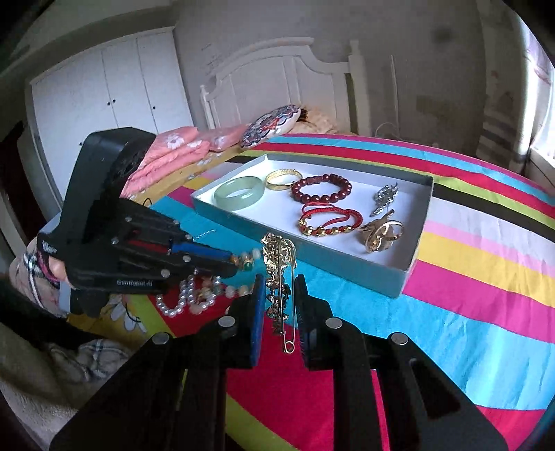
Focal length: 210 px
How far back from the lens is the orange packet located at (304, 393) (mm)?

I don't see the orange packet anywhere in the frame.

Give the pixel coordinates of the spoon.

No spoon in view, so I can't say.

